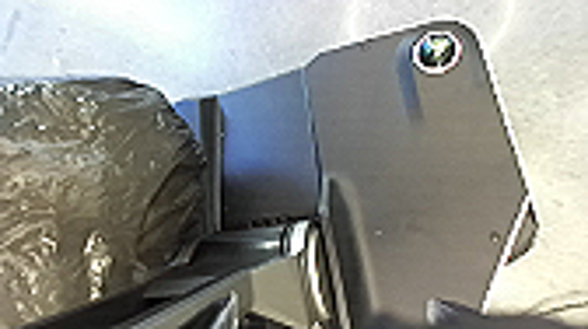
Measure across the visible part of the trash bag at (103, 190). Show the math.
Actual size: about 20.2 cm
Endpoints: (103, 78), (103, 295)
Size in pixels = 295 - 78 = 217 px
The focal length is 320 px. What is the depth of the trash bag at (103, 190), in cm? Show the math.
Depth = focal length * actual size / size in pixels = 320 * 20.2 / 217 = 29.8 cm
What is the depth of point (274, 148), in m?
0.50
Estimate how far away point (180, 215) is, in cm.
35.8
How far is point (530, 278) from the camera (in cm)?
60.2
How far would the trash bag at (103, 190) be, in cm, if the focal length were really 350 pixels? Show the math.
Depth = focal length * actual size / size in pixels = 350 * 20.2 / 217 = 32.6 cm
